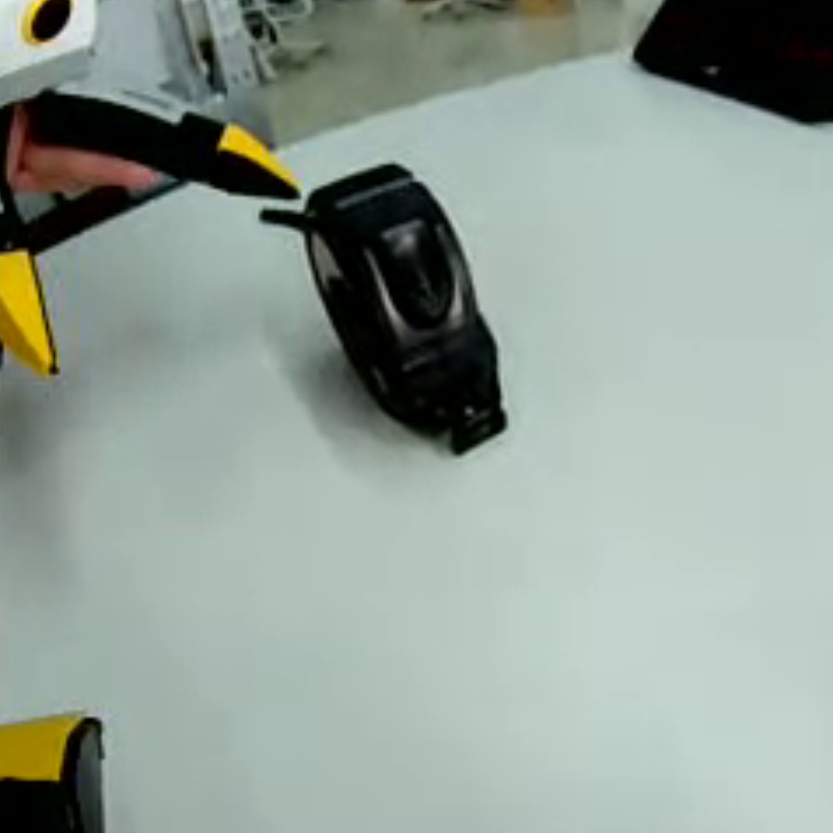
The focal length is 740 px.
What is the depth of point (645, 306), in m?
0.325
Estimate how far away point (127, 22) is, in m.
1.033
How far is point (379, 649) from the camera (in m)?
0.204
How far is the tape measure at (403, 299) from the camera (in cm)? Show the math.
Real size ≈ 11.0 cm
Edges: (334, 182), (488, 440)
Apparent size = √((488 − 334)² + (440 − 182)²) = 300 px
Distance from the camera = focal length × real size / apparent size = 740 × 11.0 / 300 = 27.1 cm
